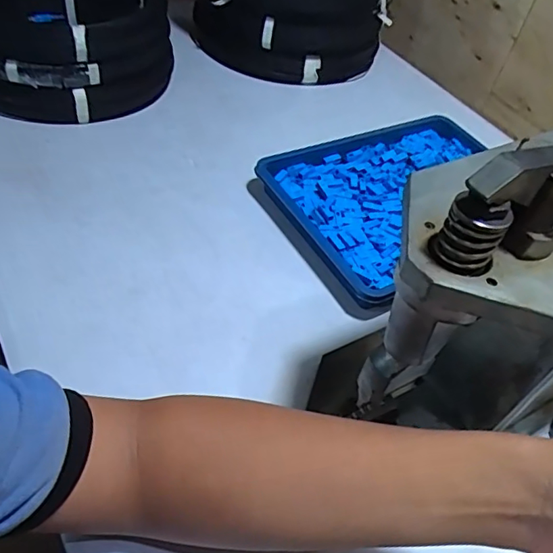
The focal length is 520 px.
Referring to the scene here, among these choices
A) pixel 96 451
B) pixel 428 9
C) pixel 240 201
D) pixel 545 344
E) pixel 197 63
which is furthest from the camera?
pixel 428 9

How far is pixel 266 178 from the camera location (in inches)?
24.74

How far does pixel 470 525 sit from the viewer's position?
0.875 ft

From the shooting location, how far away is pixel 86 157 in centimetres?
63.4

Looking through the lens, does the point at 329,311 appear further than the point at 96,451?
Yes

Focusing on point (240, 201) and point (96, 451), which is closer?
point (96, 451)

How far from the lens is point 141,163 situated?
25.99 inches

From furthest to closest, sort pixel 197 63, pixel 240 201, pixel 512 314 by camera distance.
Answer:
1. pixel 197 63
2. pixel 240 201
3. pixel 512 314

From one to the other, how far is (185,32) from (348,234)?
494 mm

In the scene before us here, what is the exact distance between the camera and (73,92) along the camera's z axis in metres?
0.632

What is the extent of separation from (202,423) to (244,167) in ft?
1.298

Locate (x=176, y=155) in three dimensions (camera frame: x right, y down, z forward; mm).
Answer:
(-128, -154, 670)

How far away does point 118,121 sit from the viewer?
690 millimetres

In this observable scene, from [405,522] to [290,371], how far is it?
0.699ft

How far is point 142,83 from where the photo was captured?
68.4 centimetres

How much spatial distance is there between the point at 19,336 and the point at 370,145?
481 millimetres

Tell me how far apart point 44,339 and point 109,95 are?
0.353 meters

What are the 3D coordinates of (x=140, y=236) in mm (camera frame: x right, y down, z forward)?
(-154, -44, 588)

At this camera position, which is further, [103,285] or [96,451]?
[103,285]

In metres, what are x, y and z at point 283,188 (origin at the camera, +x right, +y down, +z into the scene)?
(0.008, -0.103, 0.626)

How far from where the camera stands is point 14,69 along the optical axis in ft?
1.986

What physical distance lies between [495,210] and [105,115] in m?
0.566

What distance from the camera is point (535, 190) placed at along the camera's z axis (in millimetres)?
268
